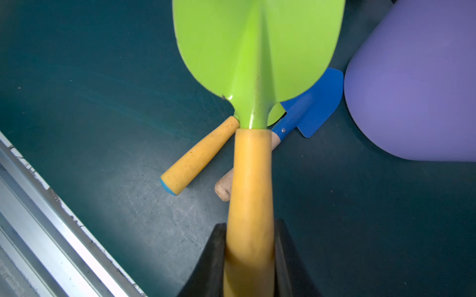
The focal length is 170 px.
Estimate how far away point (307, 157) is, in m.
0.211
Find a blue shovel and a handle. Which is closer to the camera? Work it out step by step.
Blue shovel: at (308, 109), depth ≈ 22.0 cm
Handle: at (176, 178), depth ≈ 16.6 cm
Depths: 16.6 < 22.0
Closer to the camera: handle
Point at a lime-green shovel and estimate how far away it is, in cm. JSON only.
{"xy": [256, 47], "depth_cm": 8.0}
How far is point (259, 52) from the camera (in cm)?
8.0
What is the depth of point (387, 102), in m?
0.168
